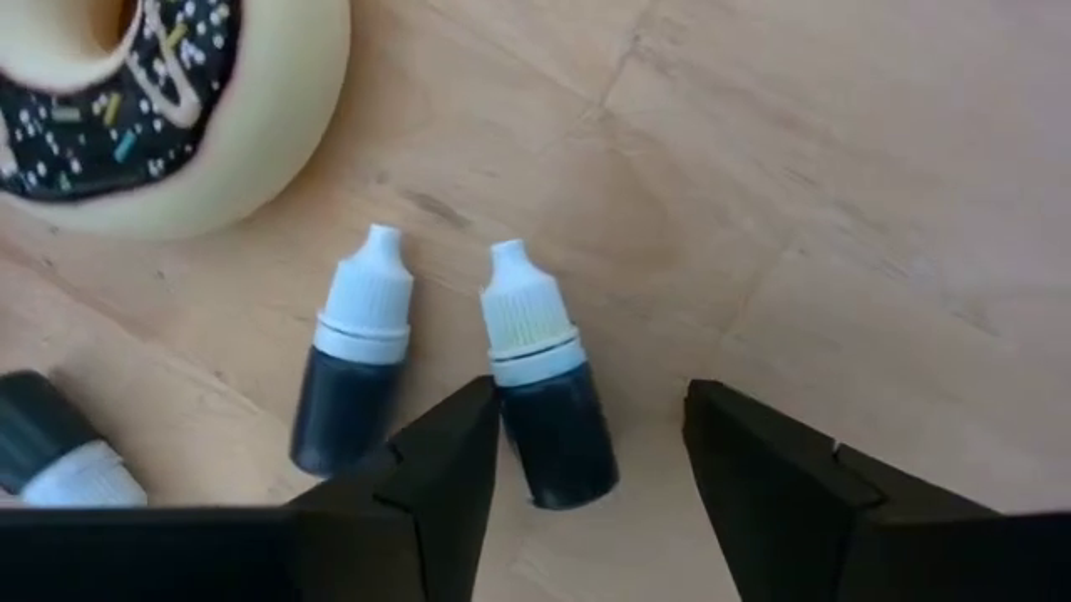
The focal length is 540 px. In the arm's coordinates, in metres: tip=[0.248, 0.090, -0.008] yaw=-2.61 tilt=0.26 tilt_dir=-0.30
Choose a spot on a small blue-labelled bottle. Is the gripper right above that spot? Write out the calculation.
Small blue-labelled bottle: at (362, 326)
Spot straight below the gripper: (590, 395)
Offset right in the image ≈ -0.042 m
Offset up in the image ≈ 0.015 m
Image right, in the arm's axes = (cos(yaw), sin(yaw)) = (cos(-2.61), sin(-2.61)) = (-0.862, -0.507)
Image up, in the arm's axes = (-sin(yaw), cos(yaw)) = (0.507, -0.862)
Move = offset right × image right + offset up × image up = -0.042 × (-0.862, -0.507) + 0.015 × (0.507, -0.862) = (0.044, 0.008) m
Goal = tip + move = (0.248, 0.090) + (0.044, 0.008) = (0.292, 0.098) m
Length of the move = √(0.044² + 0.008²) = 0.045 m
Lined up (within 0.02 m)? 0.045 ≥ 0.02, so no
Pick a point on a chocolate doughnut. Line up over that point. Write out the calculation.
Chocolate doughnut: at (121, 117)
Spot straight below the gripper: (590, 395)
Offset right in the image ≈ -0.078 m
Offset up in the image ≈ 0.051 m
Image right, in the arm's axes = (cos(yaw), sin(yaw)) = (cos(-2.61), sin(-2.61)) = (-0.862, -0.507)
Image up, in the arm's axes = (-sin(yaw), cos(yaw)) = (0.507, -0.862)
Move = offset right × image right + offset up × image up = -0.078 × (-0.862, -0.507) + 0.051 × (0.507, -0.862) = (0.093, -0.004) m
Goal = tip + move = (0.248, 0.090) + (0.093, -0.004) = (0.341, 0.086) m
Length of the move = √(0.093² + (-0.004)²) = 0.093 m
Lined up to begin with (within 0.02 m)? 0.093 ≥ 0.02, so no
